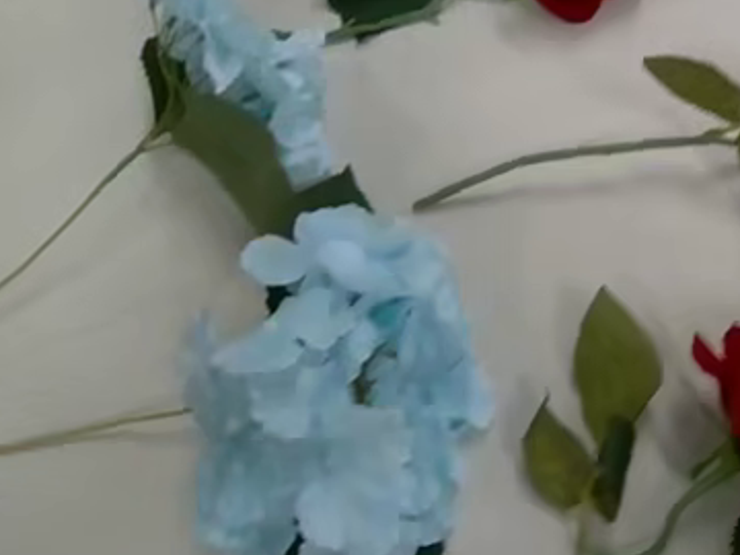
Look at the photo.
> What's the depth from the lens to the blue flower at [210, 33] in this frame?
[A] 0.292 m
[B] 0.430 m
[B] 0.430 m
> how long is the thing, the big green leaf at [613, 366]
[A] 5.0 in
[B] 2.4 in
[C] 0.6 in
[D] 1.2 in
[B] 2.4 in
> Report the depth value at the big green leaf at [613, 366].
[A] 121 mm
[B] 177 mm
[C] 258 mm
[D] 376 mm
[D] 376 mm
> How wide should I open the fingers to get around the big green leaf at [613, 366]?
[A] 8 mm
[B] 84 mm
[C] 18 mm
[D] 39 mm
[D] 39 mm
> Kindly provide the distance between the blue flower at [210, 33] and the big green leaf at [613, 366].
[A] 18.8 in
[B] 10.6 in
[B] 10.6 in
